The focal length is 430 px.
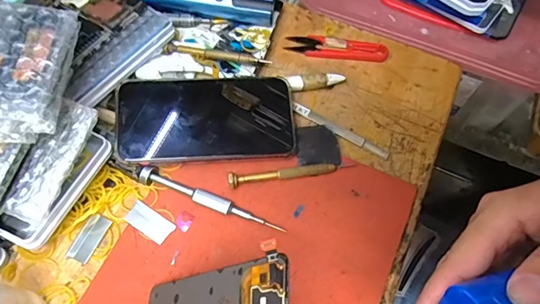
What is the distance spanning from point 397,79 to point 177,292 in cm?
28.5

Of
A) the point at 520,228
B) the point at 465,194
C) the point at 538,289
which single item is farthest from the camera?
the point at 465,194

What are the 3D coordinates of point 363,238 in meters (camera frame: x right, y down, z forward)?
(0.075, 0.070, 0.345)

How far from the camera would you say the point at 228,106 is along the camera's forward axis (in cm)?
36.9

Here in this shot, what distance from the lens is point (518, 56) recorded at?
48.0cm

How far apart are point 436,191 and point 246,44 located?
2.318 feet

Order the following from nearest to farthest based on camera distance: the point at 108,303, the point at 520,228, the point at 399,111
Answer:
1. the point at 520,228
2. the point at 108,303
3. the point at 399,111

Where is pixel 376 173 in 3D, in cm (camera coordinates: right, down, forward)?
(9.3, 1.9, 37.0)

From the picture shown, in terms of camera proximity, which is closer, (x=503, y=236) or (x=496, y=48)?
(x=503, y=236)

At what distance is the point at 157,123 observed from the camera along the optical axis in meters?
0.357

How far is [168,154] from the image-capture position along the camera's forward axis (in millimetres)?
350

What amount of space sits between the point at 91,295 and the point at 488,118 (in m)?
0.501

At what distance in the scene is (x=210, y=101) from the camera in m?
0.368

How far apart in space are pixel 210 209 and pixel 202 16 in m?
0.202

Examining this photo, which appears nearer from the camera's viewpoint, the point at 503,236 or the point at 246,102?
the point at 503,236

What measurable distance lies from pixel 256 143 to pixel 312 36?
14.2 cm

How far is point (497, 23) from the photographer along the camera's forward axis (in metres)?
0.484

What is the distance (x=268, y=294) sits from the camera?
21.6cm

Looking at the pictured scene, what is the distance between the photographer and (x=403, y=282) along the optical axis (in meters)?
0.487

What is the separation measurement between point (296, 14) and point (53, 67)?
263mm

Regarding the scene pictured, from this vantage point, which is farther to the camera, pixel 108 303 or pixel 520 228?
pixel 108 303

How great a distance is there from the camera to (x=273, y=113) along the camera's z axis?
0.374 metres

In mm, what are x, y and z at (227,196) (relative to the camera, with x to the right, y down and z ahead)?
(-35, 37, 354)
